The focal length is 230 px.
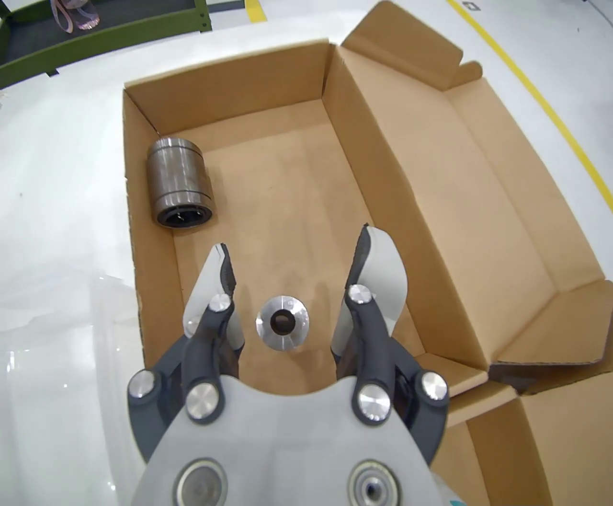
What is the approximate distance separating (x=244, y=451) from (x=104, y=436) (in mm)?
240

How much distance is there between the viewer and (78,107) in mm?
290

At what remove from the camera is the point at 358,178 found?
0.246 m

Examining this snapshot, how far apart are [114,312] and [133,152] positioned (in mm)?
149

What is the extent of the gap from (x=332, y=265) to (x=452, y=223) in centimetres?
10.8

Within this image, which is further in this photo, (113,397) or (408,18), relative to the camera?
(408,18)

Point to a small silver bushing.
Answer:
(282, 323)

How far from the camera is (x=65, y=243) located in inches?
9.27

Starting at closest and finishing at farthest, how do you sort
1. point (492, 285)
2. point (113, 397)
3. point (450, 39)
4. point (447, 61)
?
point (492, 285) < point (113, 397) < point (447, 61) < point (450, 39)

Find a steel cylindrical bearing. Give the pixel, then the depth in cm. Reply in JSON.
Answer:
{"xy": [179, 184], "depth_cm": 19.3}

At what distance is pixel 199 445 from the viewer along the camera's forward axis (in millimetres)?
50

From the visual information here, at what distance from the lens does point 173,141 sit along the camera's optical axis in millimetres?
205

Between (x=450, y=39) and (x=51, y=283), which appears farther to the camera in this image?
(x=450, y=39)

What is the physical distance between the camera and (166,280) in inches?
7.63

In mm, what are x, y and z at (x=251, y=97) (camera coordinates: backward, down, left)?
(-257, -167, 52)

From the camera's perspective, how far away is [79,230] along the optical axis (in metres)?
0.240

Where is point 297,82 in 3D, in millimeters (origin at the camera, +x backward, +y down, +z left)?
(-257, -184, -1)

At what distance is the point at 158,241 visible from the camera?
7.84 inches

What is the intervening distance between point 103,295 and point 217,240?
0.121 metres
